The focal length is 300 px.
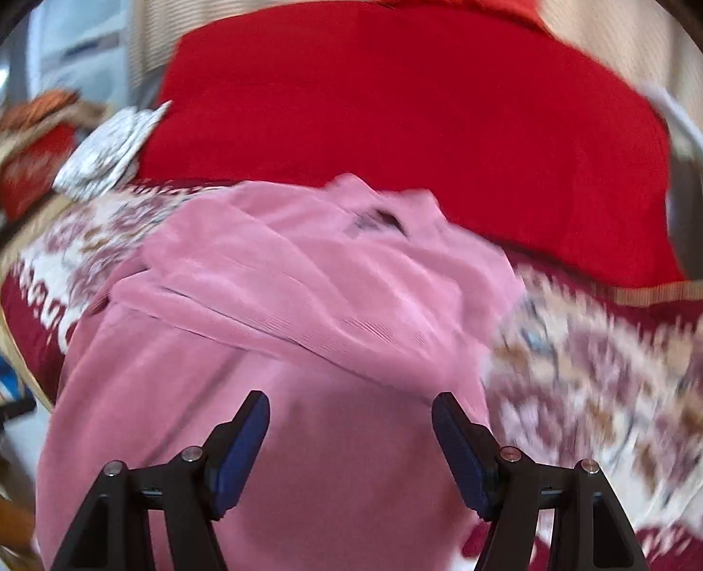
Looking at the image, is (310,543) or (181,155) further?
(181,155)

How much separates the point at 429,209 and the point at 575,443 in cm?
31.3

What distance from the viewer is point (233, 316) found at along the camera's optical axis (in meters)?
0.208

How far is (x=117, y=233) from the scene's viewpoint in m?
0.361

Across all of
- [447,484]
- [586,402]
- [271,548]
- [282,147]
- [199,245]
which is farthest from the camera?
[282,147]

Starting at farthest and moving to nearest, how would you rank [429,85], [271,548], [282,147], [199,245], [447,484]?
[282,147] → [429,85] → [199,245] → [447,484] → [271,548]

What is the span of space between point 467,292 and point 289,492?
207 mm

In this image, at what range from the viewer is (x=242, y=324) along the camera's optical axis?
0.204m

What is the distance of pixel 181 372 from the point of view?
0.184 metres

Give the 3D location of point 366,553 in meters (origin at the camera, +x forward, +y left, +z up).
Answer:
(0.112, -0.009, -0.147)

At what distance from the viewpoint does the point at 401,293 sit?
221 mm

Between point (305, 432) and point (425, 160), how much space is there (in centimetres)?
44.8

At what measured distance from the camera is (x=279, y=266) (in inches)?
8.88

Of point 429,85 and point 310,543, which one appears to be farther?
point 429,85

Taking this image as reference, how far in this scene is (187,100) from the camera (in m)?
0.578

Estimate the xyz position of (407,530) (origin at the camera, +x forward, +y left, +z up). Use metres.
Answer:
(0.123, -0.034, -0.139)

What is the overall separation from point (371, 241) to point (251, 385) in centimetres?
16.3

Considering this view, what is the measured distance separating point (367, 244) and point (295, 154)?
345 mm

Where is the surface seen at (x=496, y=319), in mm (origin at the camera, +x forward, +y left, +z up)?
(232, -125, -27)

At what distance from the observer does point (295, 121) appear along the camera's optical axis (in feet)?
1.665

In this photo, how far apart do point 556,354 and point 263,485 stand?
0.291 meters

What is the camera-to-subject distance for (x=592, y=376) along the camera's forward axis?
223 mm

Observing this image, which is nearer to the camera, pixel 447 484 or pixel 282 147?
pixel 447 484
